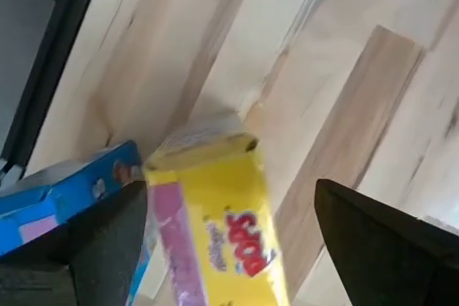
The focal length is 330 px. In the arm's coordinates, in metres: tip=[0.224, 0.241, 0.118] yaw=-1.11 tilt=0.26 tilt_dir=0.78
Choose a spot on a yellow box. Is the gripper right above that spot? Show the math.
Yellow box: pixel (218, 227)
Where the gripper would land: (234, 190)
Offset right in the image: about -0.005 m
Offset up in the image: about -0.013 m
Image right, in the arm's axes = (cos(yaw), sin(yaw)) = (cos(-1.11), sin(-1.11)) = (0.445, -0.896)
Image up, in the arm's axes = (-sin(yaw), cos(yaw)) = (0.896, 0.445)
Move = offset right * image right + offset up * image up = -0.005 * (0.445, -0.896) + (-0.013) * (0.896, 0.445) = (-0.014, -0.001) m
Target = tip + move = (0.224, 0.241) + (-0.014, -0.001) = (0.210, 0.240) m
Distance to move = sqrt((-0.014)^2 + (-0.001)^2) = 0.014 m
Lined up (within 0.02 m)? 0.014 < 0.02, so yes
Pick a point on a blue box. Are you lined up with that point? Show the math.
Blue box: pixel (47, 206)
Where the gripper would land: (234, 190)
Offset right in the image: about -0.068 m
Offset up in the image: about -0.008 m
Image right, in the arm's axes = (cos(yaw), sin(yaw)) = (cos(-1.11), sin(-1.11)) = (0.445, -0.896)
Image up, in the arm's axes = (-sin(yaw), cos(yaw)) = (0.896, 0.445)
Move = offset right * image right + offset up * image up = -0.068 * (0.445, -0.896) + (-0.008) * (0.896, 0.445) = (-0.037, 0.057) m
Target = tip + move = (0.224, 0.241) + (-0.037, 0.057) = (0.187, 0.298) m
Distance to move = sqrt((-0.037)^2 + 0.057^2) = 0.068 m
Lined up (within 0.02 m)? 0.068 >= 0.02, so no
